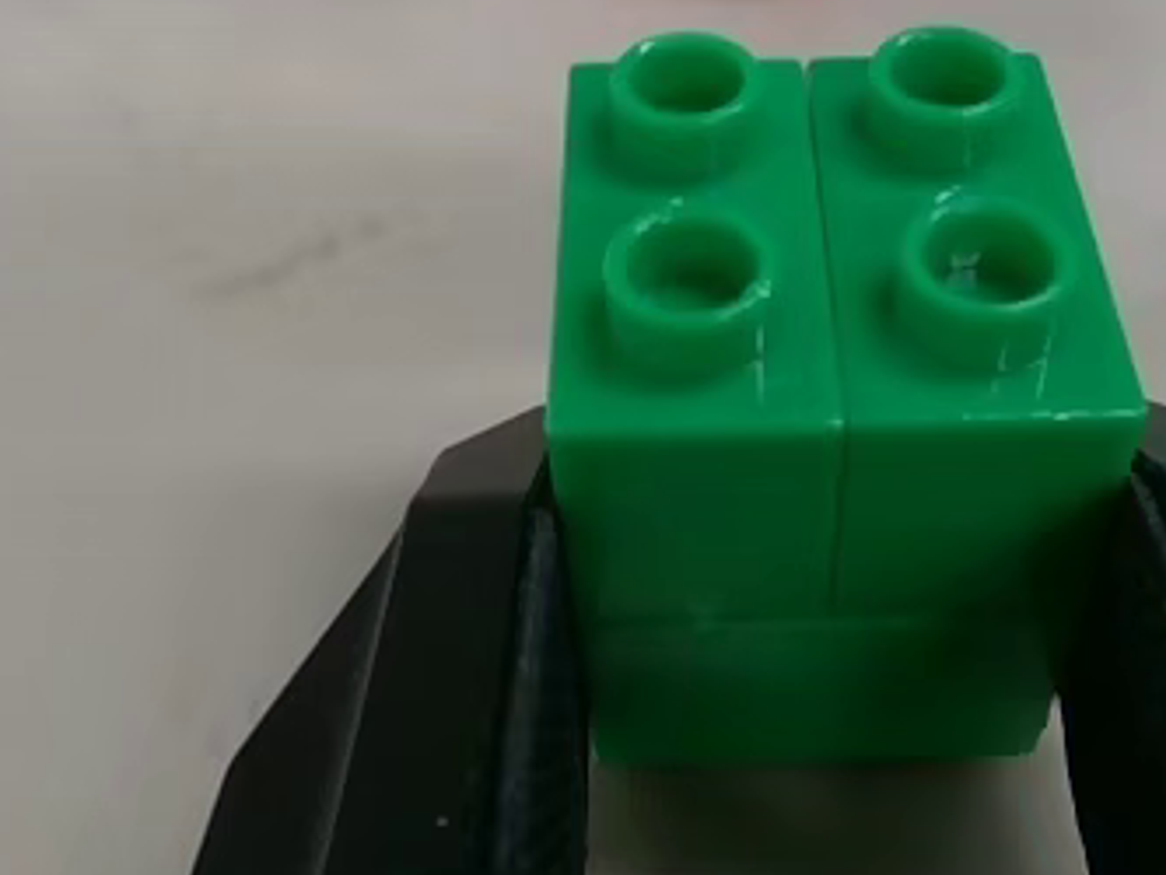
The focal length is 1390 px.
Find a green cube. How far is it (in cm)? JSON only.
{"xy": [695, 362], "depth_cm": 7.6}
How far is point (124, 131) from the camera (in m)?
0.143
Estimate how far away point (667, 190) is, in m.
0.089
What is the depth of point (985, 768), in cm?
9.1
